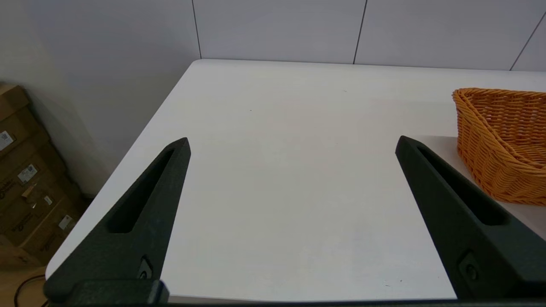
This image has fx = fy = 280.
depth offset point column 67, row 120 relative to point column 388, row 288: 0.49 m
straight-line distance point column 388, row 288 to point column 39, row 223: 1.00 m
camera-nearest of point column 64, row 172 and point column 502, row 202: point column 502, row 202
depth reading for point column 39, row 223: 0.82 m
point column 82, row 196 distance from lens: 0.97 m
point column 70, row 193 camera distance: 0.92 m
